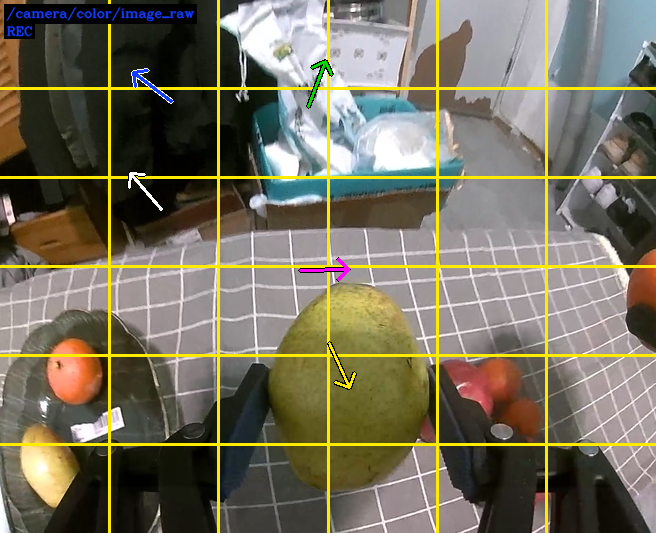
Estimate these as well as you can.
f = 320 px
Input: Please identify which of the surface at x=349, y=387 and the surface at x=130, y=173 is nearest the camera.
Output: That's the surface at x=349, y=387.
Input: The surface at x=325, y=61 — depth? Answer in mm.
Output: I'd say 518 mm.
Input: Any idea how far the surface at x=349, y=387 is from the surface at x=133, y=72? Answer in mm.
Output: 513 mm or so.
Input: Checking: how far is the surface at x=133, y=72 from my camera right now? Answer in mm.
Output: 338 mm, roughly.
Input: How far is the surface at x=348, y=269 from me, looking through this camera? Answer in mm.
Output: I'd estimate 330 mm.
